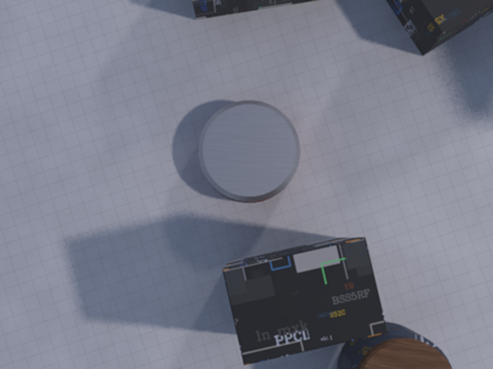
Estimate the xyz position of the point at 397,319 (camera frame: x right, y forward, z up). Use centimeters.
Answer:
(13.0, 71.7, -11.6)

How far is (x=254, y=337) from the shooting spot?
0.547 meters

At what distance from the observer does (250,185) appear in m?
0.689

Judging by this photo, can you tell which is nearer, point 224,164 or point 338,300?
point 338,300

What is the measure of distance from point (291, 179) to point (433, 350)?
0.590 feet

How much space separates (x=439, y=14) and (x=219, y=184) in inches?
8.68

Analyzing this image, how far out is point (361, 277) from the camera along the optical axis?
550mm

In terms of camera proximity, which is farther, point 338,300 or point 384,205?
point 384,205

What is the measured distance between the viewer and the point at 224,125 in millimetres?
692

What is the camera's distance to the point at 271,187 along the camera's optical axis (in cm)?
68.9

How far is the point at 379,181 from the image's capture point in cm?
72.4

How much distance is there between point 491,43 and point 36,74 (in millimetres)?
398

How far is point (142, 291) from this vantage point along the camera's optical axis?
28.27 inches

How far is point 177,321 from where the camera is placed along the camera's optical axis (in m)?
0.716

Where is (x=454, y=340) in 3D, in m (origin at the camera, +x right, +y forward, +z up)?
(0.178, 0.716, -0.133)

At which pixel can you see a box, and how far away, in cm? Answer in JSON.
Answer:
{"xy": [303, 298], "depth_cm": 54.9}

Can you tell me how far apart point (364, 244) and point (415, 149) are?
20.0 centimetres

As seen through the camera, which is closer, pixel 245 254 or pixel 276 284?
pixel 276 284
